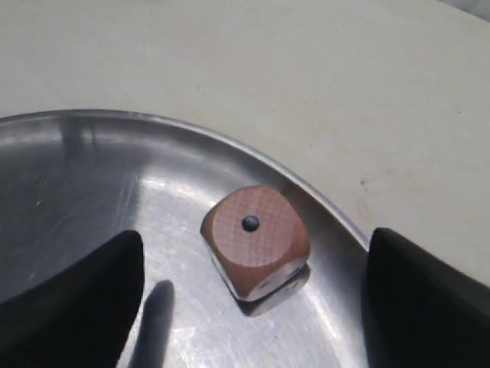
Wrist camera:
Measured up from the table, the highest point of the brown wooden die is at 0.031 m.
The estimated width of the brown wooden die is 0.032 m.
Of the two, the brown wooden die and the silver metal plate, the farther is the silver metal plate.
